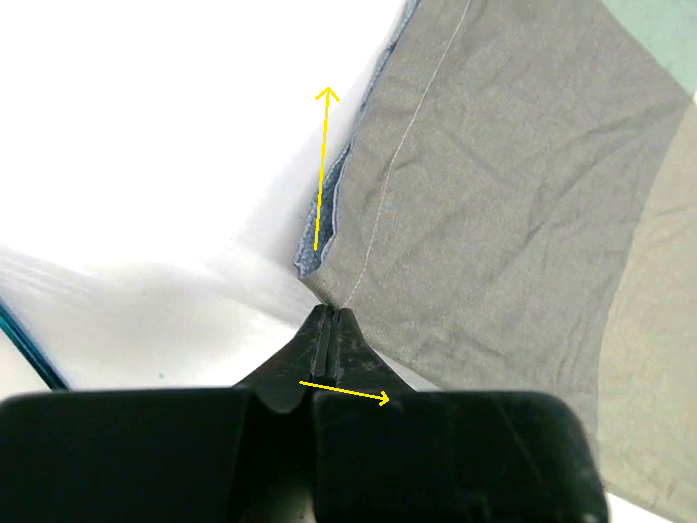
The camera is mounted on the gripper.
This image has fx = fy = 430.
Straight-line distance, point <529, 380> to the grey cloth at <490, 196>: 110 millimetres.
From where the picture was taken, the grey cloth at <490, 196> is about 235 millimetres away.
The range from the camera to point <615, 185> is 281 millimetres.
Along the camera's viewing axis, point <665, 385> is 311 millimetres out.
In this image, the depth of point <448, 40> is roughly 222 millimetres.
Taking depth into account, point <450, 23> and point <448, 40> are 10 millimetres apart.
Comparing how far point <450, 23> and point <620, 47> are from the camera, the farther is point <620, 47>.
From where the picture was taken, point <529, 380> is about 249 millimetres away.
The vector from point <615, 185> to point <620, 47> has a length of 93 millimetres.
